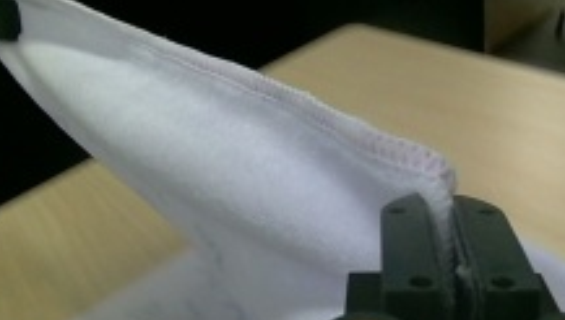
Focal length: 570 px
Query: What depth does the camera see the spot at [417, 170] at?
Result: 4.7 in
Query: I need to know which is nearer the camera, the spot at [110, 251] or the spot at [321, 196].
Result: The spot at [321, 196]
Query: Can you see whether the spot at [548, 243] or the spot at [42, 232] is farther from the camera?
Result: The spot at [42, 232]
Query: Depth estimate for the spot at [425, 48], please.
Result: 26.8 in
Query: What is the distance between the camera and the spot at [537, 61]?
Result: 71.4 in
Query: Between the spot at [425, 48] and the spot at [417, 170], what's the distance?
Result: 23.5 in
